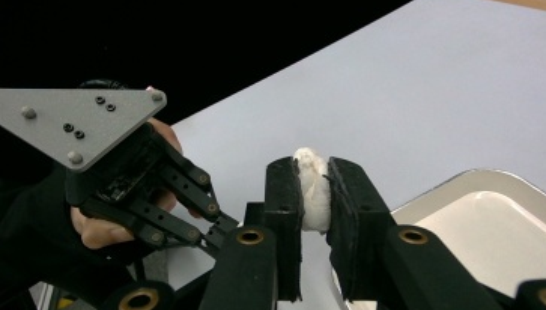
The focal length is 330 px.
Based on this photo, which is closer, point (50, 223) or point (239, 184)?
point (50, 223)

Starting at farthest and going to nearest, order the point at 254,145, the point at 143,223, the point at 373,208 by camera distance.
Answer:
the point at 254,145, the point at 143,223, the point at 373,208

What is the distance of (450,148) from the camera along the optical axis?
0.940ft

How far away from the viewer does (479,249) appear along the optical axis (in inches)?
8.41

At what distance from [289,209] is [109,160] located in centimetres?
16.1

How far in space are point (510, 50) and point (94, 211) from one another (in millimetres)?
425

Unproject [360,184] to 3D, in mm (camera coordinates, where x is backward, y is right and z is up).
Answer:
(-87, 23, -8)

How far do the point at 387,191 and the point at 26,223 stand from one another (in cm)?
30.6

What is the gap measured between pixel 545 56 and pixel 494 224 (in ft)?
0.712

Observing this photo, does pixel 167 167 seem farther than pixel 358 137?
No

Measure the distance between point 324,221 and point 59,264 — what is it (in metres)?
0.306

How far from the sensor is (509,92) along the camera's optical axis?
30.7cm

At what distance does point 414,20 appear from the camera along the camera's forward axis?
0.476 m

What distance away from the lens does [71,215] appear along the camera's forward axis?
10.13 inches

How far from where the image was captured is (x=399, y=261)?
6.3 centimetres

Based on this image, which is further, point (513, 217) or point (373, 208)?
point (513, 217)

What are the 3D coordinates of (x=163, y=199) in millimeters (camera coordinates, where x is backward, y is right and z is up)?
(-246, -82, -33)

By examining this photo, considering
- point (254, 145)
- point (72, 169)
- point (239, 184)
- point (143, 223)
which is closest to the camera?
point (72, 169)

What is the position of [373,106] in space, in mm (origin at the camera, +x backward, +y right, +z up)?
(-368, 114, 55)

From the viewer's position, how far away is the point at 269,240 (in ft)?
0.227

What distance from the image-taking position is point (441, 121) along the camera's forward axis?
1.030ft

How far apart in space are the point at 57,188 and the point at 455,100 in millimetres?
372

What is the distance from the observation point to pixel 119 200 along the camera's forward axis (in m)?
0.211
